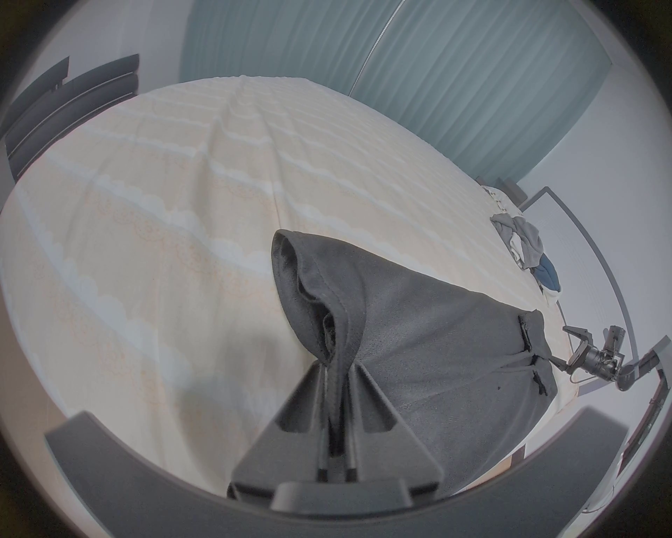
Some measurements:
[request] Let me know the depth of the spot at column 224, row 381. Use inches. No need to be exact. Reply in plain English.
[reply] From where the picture was taken, the spot at column 224, row 381 is about 3 in away.
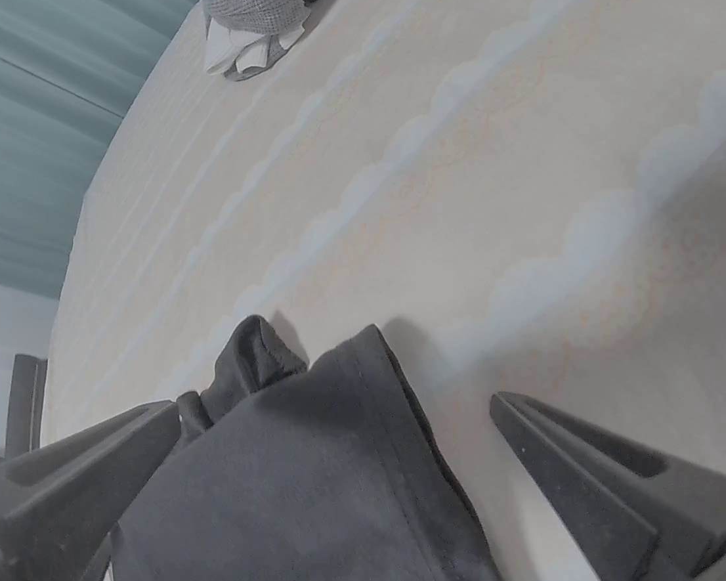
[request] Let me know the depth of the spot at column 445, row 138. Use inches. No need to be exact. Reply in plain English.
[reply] From where the picture was taken, the spot at column 445, row 138 is about 5 in away.
